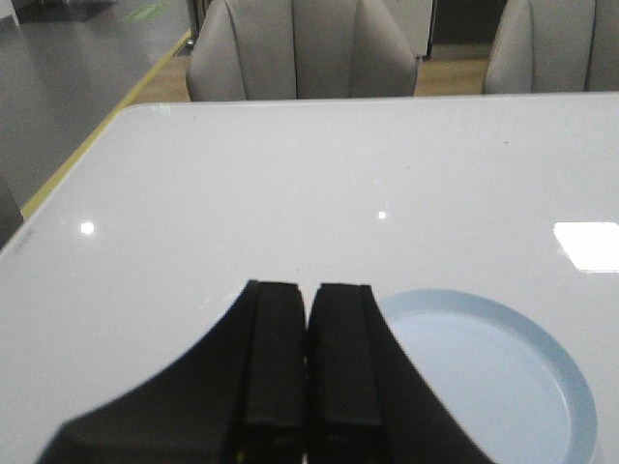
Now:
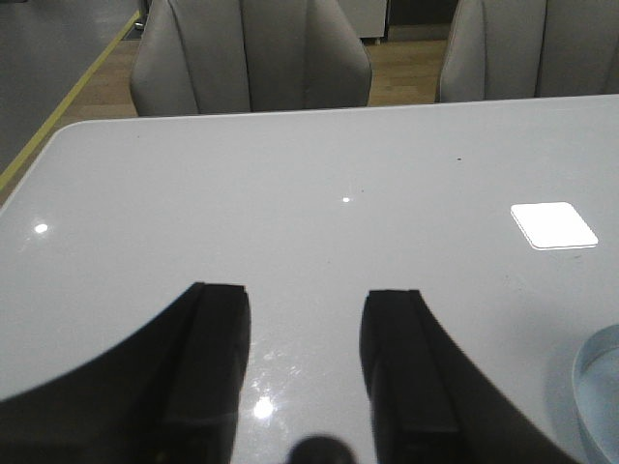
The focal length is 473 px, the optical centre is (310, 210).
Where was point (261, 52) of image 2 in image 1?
[310, 51]
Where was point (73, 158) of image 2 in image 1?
[133, 135]
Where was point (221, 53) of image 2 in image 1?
[271, 51]
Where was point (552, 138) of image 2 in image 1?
[601, 130]
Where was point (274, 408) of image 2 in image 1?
hidden
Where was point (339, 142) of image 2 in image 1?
[385, 128]
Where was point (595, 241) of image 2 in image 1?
out of view
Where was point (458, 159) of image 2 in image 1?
[504, 146]
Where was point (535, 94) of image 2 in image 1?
[583, 95]
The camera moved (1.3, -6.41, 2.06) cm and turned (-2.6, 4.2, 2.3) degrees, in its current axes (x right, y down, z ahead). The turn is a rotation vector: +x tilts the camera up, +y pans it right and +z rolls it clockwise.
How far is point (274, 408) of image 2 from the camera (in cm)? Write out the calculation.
Match in image 1: hidden, so can't triangulate
Depth by eye ~ 39.7 cm
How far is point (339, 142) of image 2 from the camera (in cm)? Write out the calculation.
Match in image 1: (385, 128)
Lens distortion: small
Corrected for the turn = (385, 128) rotated by (2.6, -4.2, -2.3) degrees = (347, 104)
Parallax in y = 104 - 142 = -38 px
Pixels from centre = 104 - 210 = -106 px
Depth = (focal length * move down - pixels from centre * move ahead) / parallax = (473 * (-6.41) - (-106) * 2.06) / (-38) = (-3031.93 - (-218.36)) / (-38) = -2813.57 / (-38) = 74.0 cm
